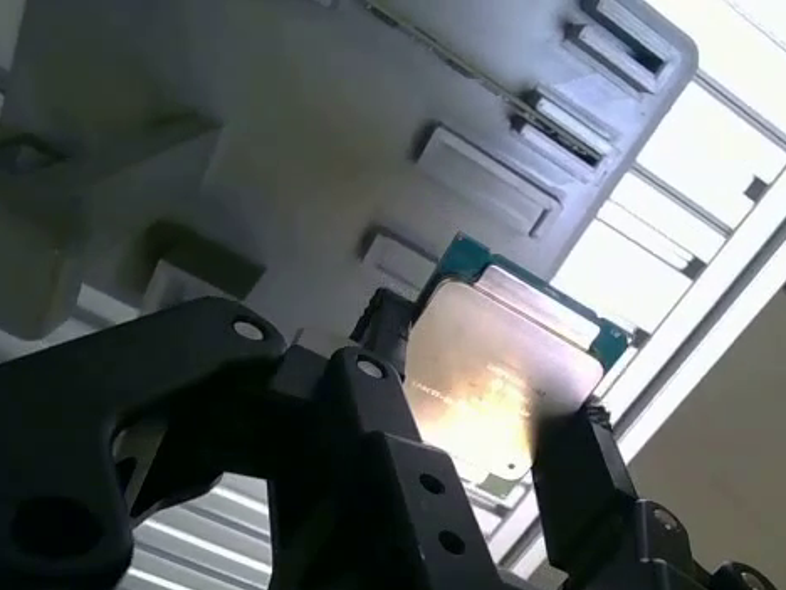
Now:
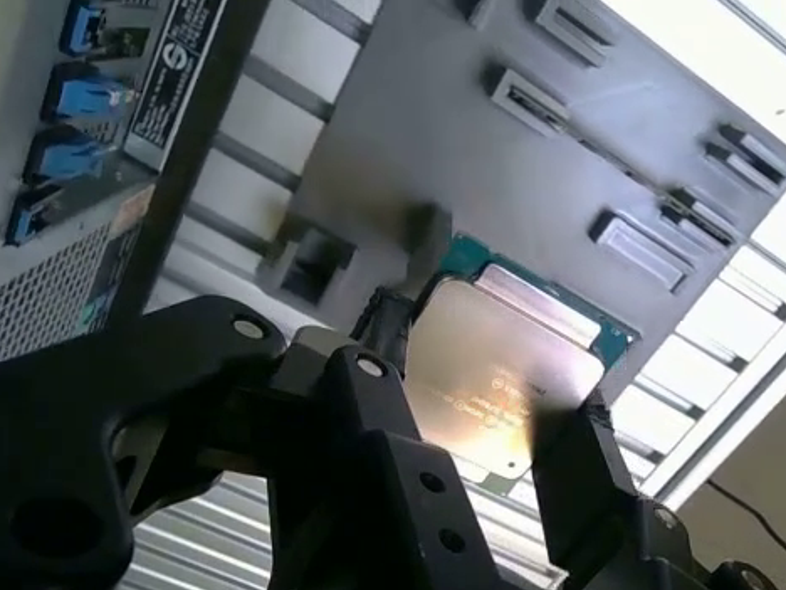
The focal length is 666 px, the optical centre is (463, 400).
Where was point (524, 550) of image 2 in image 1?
hidden
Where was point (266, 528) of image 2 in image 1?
hidden
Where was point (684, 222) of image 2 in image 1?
[529, 131]
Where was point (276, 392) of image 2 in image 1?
on the gripper
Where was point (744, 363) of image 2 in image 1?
[646, 336]
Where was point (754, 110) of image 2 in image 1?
out of view
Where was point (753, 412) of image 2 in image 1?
[662, 400]
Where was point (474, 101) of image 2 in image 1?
out of view
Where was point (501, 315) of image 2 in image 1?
moved
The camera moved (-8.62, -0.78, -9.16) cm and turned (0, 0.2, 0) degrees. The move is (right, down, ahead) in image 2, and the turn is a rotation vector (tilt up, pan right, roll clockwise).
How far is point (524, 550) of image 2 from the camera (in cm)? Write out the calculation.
In image 1: hidden, so can't triangulate
Depth by eye ≈ 47.3 cm
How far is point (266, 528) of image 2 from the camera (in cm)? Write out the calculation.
In image 1: hidden, so can't triangulate
Depth by eye ≈ 45.5 cm
